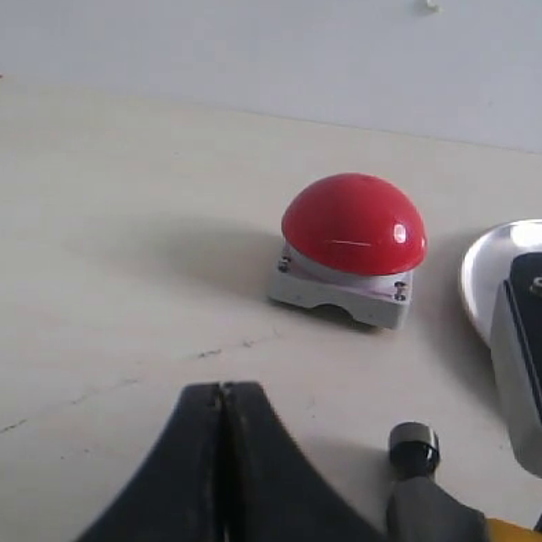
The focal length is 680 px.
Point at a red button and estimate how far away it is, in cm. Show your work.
Pixel: (353, 222)
Opposite edges: (282, 228), (421, 263)
Size in pixels = sqrt((421 - 282)^2 + (263 - 228)^2) = 143 px
True size: about 8.7 cm
Depth = focal length * true size / size in pixels = 680 * 8.7 / 143 = 41.4 cm
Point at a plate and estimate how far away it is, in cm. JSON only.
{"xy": [484, 276], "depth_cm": 48.0}
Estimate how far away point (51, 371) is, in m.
0.365
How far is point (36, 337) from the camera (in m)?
0.384
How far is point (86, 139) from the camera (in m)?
0.594
